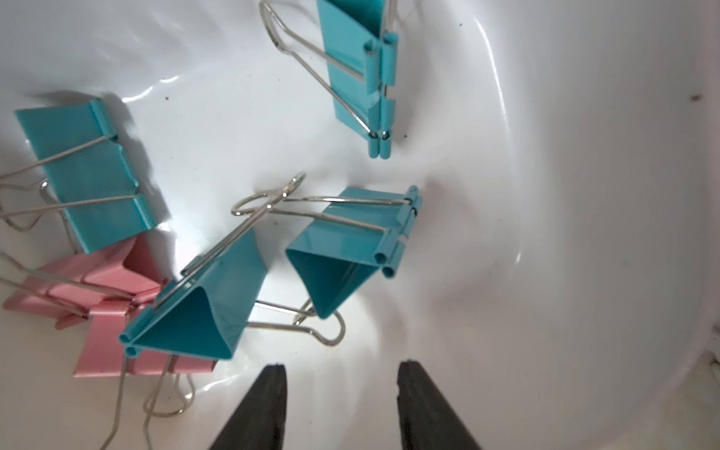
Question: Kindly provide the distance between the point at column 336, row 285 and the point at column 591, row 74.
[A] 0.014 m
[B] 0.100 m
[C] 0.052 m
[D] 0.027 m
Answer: [B] 0.100 m

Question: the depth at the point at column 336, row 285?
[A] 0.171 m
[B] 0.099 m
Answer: [B] 0.099 m

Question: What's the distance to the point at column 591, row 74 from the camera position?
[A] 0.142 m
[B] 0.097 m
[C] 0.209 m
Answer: [B] 0.097 m

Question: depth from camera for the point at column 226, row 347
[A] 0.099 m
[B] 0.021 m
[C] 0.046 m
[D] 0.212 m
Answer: [A] 0.099 m

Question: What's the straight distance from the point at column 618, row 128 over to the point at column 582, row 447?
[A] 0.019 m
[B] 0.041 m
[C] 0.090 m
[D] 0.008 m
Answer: [C] 0.090 m

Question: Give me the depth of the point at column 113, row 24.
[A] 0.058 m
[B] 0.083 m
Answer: [B] 0.083 m

